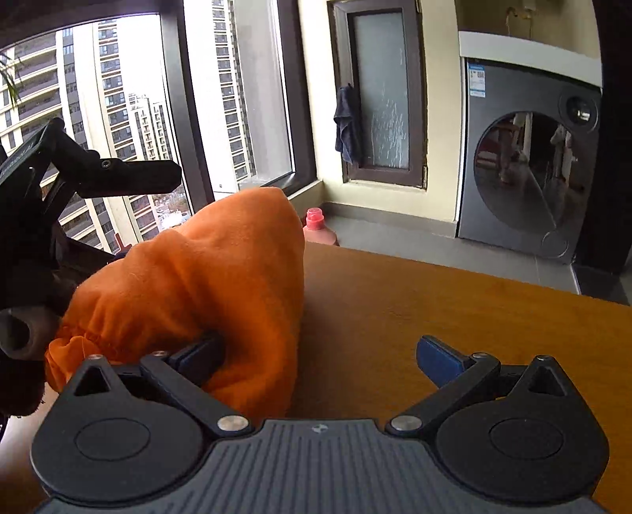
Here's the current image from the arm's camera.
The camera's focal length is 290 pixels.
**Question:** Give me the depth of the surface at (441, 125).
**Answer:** It's about 111 centimetres away.

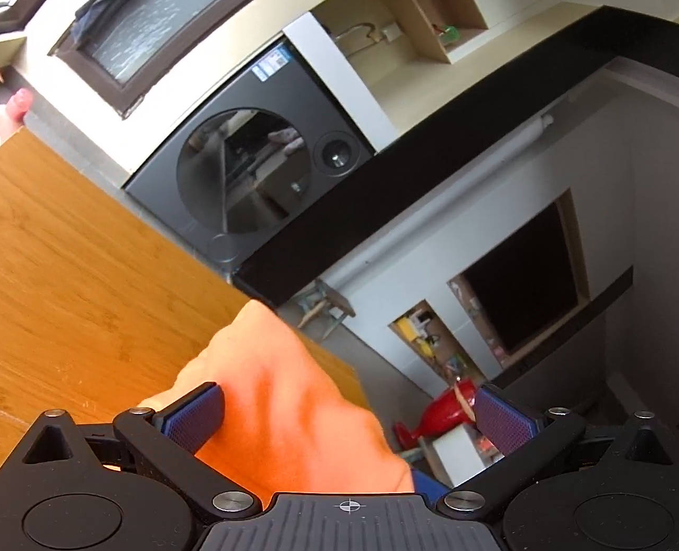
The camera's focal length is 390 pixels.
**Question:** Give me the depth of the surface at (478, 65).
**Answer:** It's about 159 centimetres away.

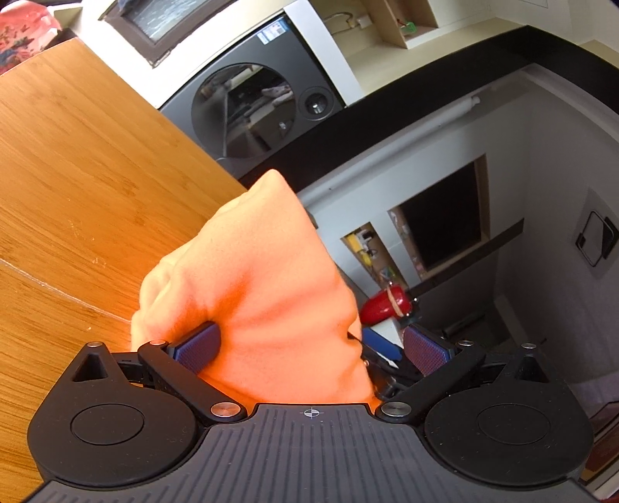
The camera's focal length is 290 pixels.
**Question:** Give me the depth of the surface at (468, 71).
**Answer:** It's about 130 centimetres away.

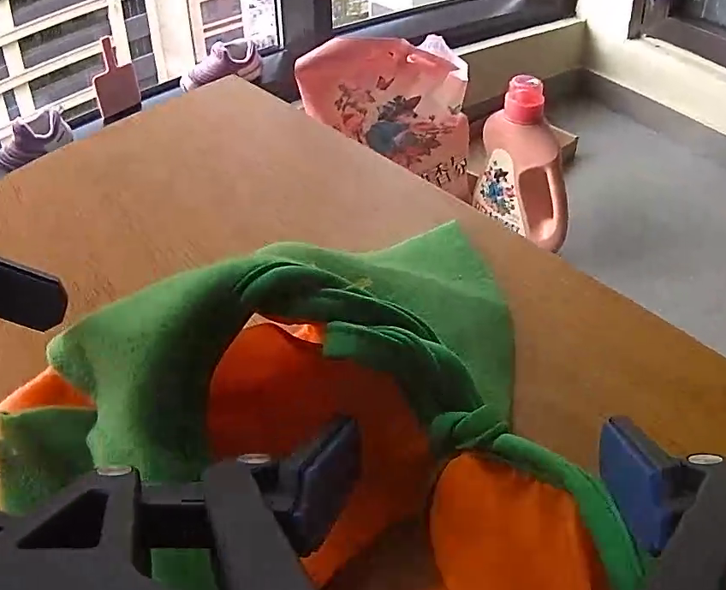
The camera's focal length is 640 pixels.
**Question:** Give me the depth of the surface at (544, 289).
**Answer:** It's about 25 centimetres away.

